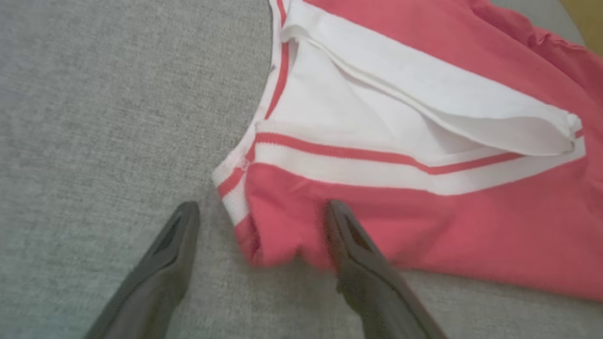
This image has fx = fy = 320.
I need to know if the spot at pixel (311, 92) is closer than 20cm to the camera.
A) Yes
B) No
-> A
Along the viewing direction, how far away is the spot at pixel (197, 3)?
A) 14.4cm
B) 9.4cm
-> A
Where along the depth axis is the spot at pixel (369, 103), counting from the camera?
A) 22.3cm
B) 13.6cm
C) 60.3cm
D) 36.7cm
-> B
